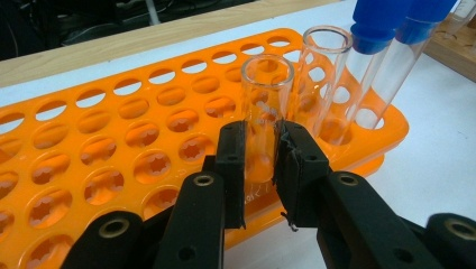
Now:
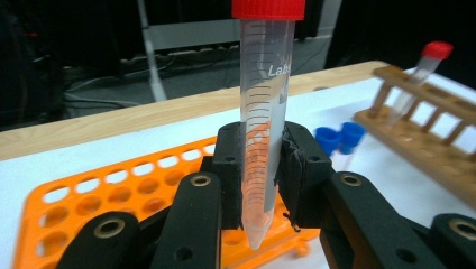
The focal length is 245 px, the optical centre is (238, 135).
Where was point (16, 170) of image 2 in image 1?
out of view
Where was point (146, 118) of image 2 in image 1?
[124, 47]
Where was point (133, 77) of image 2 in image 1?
[132, 23]
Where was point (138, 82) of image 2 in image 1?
[138, 28]
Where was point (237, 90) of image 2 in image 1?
[239, 9]
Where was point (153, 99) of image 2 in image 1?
hidden
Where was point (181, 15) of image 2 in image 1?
out of view
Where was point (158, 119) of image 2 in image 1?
[139, 48]
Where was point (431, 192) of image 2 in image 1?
out of view
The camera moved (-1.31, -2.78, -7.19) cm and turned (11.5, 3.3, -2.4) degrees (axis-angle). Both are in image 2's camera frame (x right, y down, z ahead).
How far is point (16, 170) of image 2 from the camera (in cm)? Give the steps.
Same point in image 1: out of view, so can't triangulate
Depth by eye ≈ 26.8 cm
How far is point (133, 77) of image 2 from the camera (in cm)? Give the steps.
Same point in image 1: (132, 23)
Lens distortion: small
With the camera's turn undone = (132, 23) rotated by (-11.5, -3.3, 2.4) degrees = (126, 72)
Parallax in x = 126 - 133 = -7 px, too small to triangulate
Depth by eye ≈ 177.8 cm
